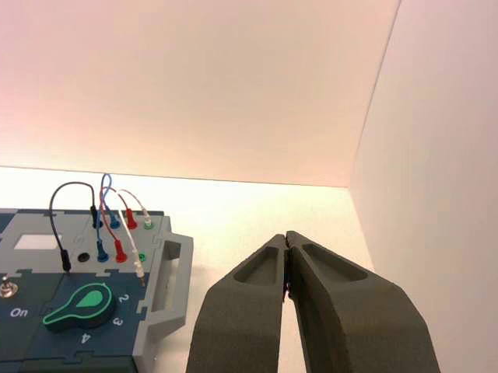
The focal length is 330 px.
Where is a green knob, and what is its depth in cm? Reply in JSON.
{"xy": [86, 310], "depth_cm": 33.6}
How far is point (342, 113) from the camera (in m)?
0.608
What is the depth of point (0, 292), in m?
0.362
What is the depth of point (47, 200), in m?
0.598
